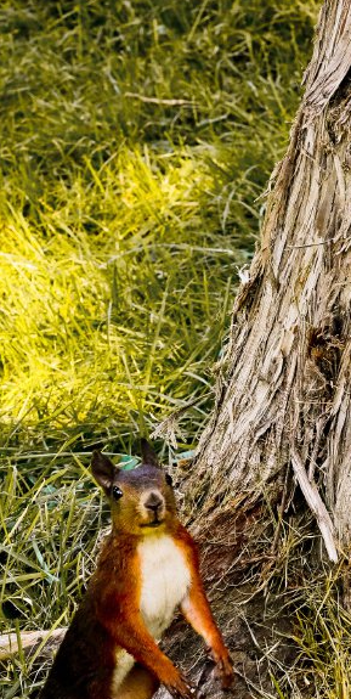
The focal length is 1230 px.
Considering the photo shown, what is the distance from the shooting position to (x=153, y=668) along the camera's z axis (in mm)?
2138

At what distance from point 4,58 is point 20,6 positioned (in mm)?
425

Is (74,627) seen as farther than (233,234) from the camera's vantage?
No

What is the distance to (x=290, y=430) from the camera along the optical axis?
2.66 m

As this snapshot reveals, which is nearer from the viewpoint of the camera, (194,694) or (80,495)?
(194,694)

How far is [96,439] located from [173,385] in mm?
284

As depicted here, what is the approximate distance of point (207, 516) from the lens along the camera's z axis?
2704 mm

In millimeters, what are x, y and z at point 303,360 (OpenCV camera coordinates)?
(272, 26, 2638)

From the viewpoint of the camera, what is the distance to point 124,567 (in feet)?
7.16

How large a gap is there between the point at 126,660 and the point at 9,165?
261 cm

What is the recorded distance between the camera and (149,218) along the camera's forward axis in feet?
13.6

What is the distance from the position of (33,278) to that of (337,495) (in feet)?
5.12

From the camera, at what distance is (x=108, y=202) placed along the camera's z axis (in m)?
4.20

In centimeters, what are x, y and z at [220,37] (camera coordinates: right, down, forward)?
(17, -118, 487)

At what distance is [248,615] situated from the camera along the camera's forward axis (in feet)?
8.33

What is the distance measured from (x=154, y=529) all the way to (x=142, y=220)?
209cm

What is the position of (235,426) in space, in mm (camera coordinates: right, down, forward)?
(134, 173, 2758)

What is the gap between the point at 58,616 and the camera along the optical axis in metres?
2.82

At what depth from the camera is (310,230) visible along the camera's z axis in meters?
2.62

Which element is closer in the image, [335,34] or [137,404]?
[335,34]

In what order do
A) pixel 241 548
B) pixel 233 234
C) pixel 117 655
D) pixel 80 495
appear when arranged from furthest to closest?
pixel 233 234
pixel 80 495
pixel 241 548
pixel 117 655

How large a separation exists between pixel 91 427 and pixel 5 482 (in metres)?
0.28

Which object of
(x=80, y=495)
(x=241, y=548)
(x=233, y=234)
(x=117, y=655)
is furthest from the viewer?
(x=233, y=234)
